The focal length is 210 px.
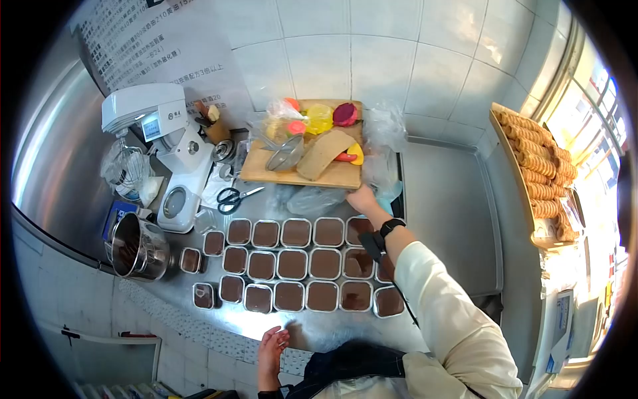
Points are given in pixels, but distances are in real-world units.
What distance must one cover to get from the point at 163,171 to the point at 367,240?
1044 mm

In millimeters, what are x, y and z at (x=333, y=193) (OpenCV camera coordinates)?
(28, -21, 578)

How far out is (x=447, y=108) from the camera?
2.029 ft

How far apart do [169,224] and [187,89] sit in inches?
22.30

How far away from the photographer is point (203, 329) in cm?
115.1

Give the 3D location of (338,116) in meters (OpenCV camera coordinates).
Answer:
(0.047, -0.257, 0.584)

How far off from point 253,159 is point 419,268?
0.514 meters

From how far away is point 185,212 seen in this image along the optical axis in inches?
25.50

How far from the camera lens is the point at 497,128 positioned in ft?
1.181

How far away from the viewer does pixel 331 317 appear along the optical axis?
0.504 m

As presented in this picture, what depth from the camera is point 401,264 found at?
0.350m

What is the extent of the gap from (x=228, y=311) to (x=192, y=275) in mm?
187

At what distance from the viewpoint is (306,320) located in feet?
1.652

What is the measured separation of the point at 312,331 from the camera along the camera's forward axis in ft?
1.603

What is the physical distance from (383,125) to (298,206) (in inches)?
12.92

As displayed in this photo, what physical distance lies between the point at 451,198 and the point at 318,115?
619 mm

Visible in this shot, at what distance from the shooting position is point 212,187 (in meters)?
0.715

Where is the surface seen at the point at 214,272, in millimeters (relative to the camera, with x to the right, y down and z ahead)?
(-351, 231, 561)
